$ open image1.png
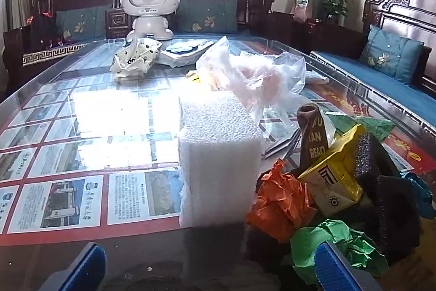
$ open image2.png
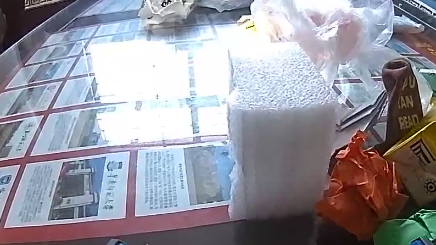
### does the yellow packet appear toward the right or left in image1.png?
right

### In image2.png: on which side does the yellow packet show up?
right

